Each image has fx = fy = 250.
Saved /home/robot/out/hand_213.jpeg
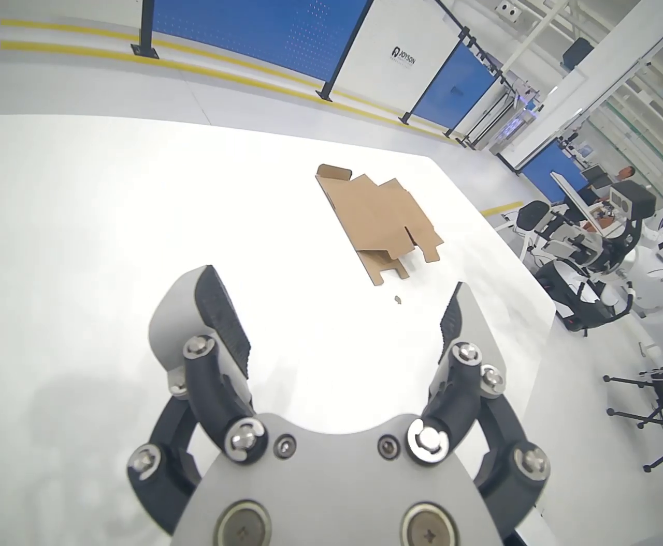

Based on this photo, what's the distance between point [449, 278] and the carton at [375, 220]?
19 cm
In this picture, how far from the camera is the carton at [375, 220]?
37 cm
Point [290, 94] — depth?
205 cm
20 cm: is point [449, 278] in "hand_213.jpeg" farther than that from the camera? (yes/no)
Yes
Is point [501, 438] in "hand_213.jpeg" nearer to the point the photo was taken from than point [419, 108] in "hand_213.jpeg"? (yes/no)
Yes
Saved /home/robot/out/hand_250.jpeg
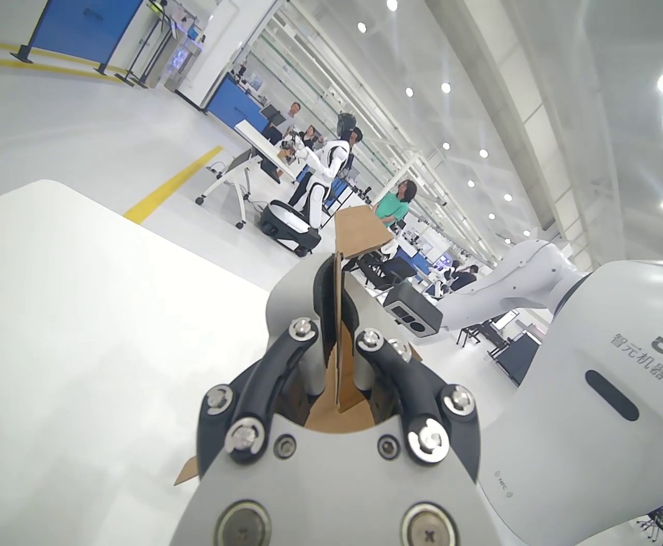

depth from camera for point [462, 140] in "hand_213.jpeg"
422 cm
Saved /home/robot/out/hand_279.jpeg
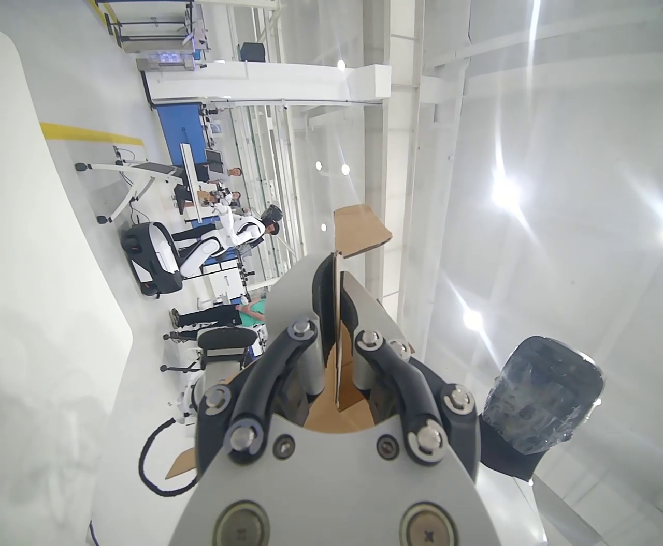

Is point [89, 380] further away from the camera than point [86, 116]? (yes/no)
No
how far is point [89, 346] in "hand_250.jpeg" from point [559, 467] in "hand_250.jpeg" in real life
64 cm
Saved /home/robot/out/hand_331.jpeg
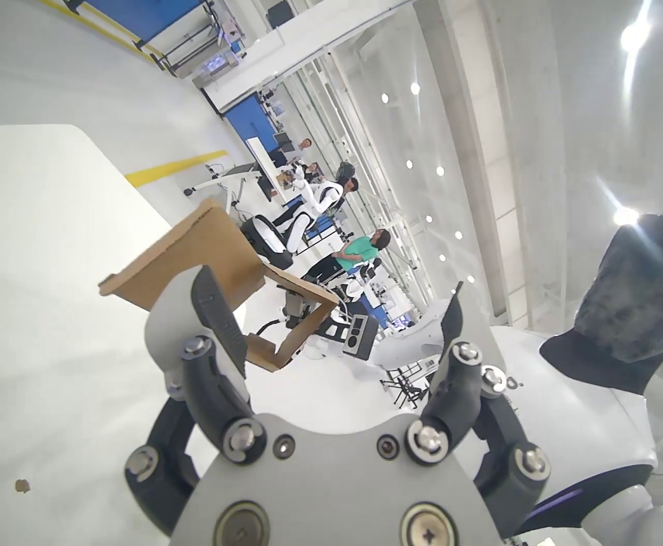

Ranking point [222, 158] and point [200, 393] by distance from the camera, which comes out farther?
Point [222, 158]
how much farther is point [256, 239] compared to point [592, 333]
225 cm
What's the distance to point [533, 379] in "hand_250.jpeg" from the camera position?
37 cm
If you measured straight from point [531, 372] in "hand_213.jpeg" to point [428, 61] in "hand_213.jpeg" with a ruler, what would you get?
330 cm
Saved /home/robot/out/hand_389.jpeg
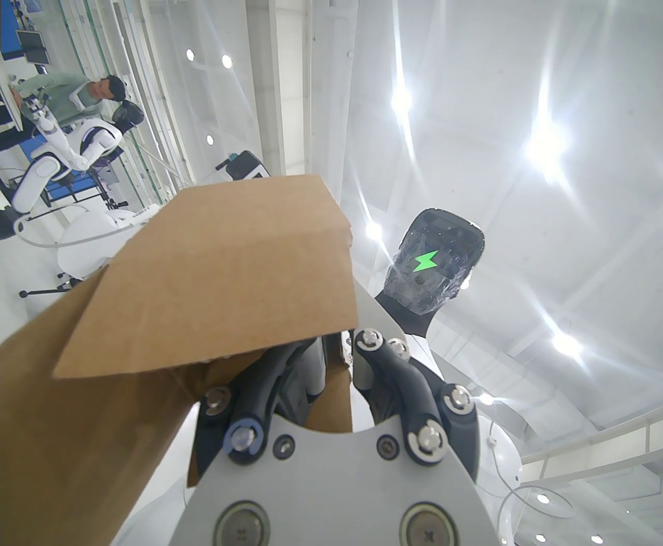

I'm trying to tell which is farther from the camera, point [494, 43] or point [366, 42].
Point [366, 42]
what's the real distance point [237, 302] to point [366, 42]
518 cm
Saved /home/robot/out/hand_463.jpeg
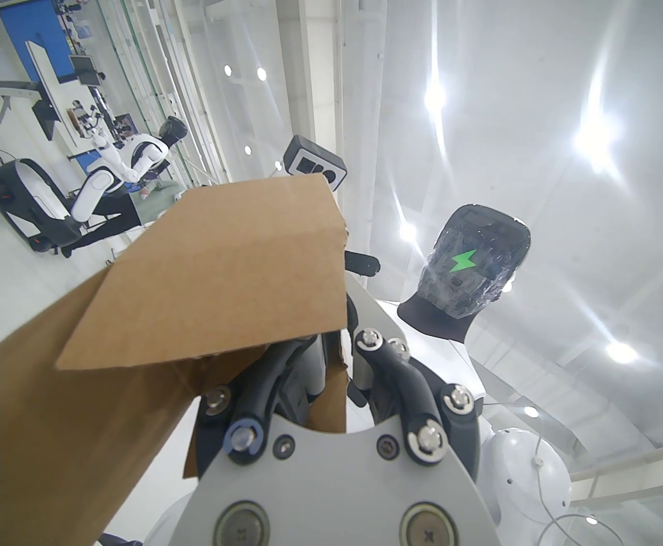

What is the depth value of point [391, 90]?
417 cm
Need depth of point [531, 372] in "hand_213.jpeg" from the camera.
42 cm
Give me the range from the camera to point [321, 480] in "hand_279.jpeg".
5 cm
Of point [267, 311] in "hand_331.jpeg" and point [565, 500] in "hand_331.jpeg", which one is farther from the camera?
Point [267, 311] in "hand_331.jpeg"
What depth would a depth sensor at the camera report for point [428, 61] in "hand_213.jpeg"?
254 cm
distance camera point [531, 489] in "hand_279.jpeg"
39 cm
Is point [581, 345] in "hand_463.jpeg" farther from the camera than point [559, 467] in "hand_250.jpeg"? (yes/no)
Yes
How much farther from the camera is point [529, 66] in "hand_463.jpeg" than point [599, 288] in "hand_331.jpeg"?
241 cm
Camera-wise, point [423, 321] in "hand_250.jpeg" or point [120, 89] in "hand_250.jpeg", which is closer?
Point [423, 321] in "hand_250.jpeg"
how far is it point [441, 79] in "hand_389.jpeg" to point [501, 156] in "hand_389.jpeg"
141 cm
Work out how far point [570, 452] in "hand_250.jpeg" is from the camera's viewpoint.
29 cm
